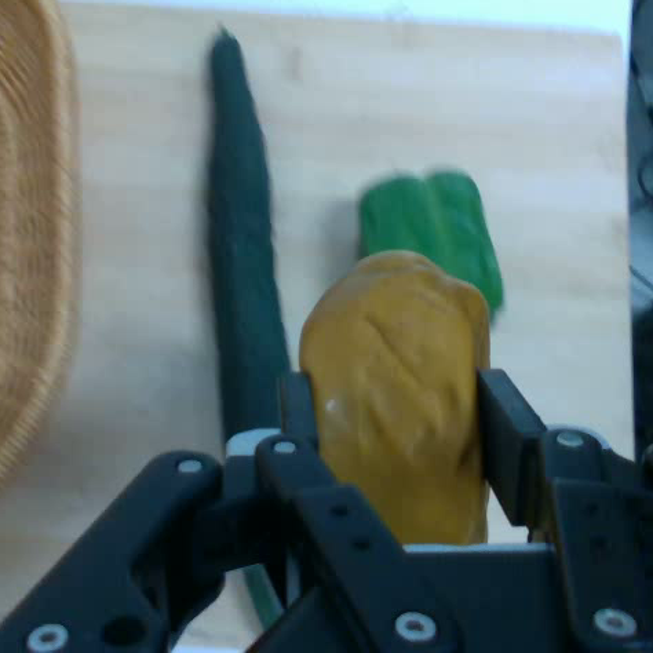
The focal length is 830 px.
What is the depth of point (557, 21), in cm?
48.7
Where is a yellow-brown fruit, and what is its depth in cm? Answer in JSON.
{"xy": [404, 385], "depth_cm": 18.7}
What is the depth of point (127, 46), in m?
0.48
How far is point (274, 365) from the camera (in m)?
0.40
